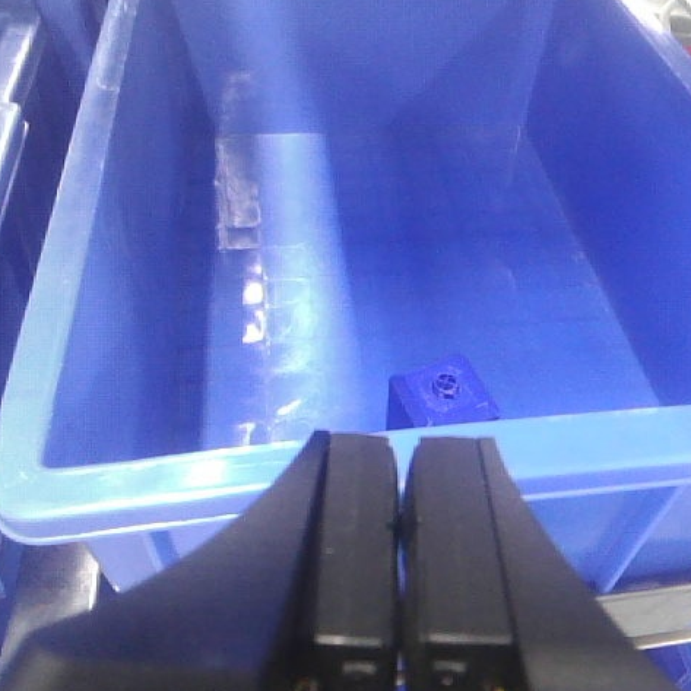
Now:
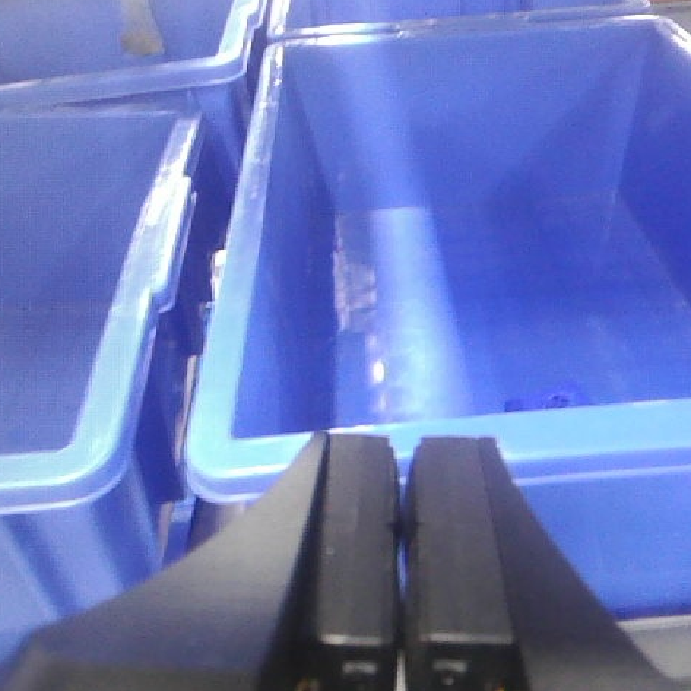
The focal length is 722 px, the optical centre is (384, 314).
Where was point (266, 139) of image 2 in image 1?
[117, 57]
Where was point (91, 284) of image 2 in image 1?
out of view
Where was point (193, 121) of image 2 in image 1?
[29, 28]
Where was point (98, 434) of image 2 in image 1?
out of view
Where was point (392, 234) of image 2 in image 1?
[280, 163]
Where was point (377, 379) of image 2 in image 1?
[255, 334]
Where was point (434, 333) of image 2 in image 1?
[321, 283]
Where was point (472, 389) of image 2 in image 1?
[360, 351]
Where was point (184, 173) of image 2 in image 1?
[12, 97]
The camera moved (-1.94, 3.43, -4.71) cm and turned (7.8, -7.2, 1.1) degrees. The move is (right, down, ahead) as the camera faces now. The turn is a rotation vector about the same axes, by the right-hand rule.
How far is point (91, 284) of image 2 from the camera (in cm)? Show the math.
Match in image 1: out of view, so can't triangulate
Depth by eye ≈ 60.7 cm
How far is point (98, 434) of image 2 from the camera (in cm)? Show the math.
Match in image 1: out of view, so can't triangulate
Depth by eye ≈ 29.3 cm
